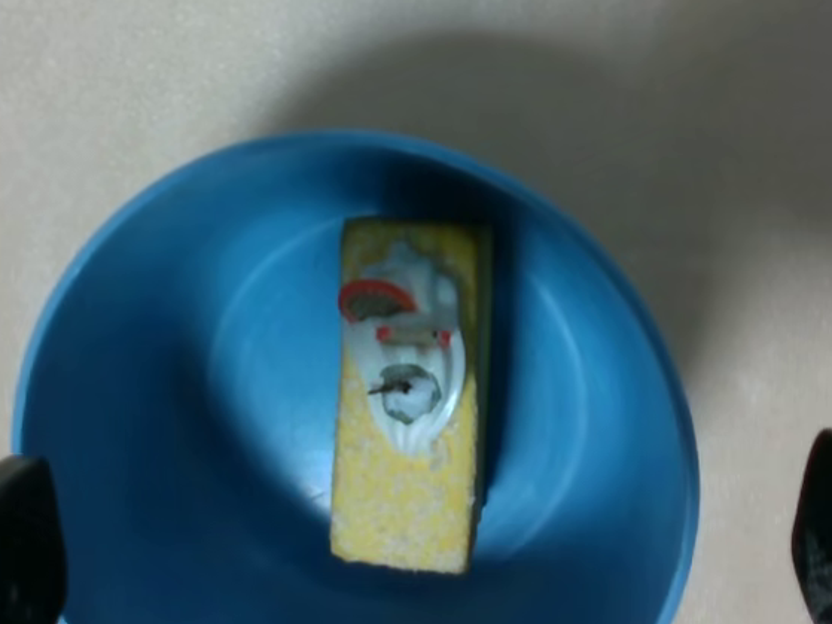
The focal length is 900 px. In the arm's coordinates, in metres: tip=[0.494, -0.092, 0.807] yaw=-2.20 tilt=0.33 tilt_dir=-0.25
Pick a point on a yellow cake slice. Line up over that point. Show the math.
Yellow cake slice: at (411, 398)
Where the gripper would land: (435, 441)
Offset right in the image ≈ -0.004 m
Offset up in the image ≈ 0.008 m
Image right, in the arm's axes = (cos(yaw), sin(yaw)) = (cos(-2.20), sin(-2.20)) = (-0.589, -0.808)
Image up, in the arm's axes = (-sin(yaw), cos(yaw)) = (0.808, -0.589)
Move = offset right × image right + offset up × image up = -0.004 × (-0.589, -0.808) + 0.008 × (0.808, -0.589) = (0.009, -0.001) m
Goal = tip + move = (0.494, -0.092) + (0.009, -0.001) = (0.503, -0.093) m
Distance to move = √(0.009² + (-0.001)²) = 0.009 m
Already lined up (within 0.02 m)? 0.009 < 0.02, so yes
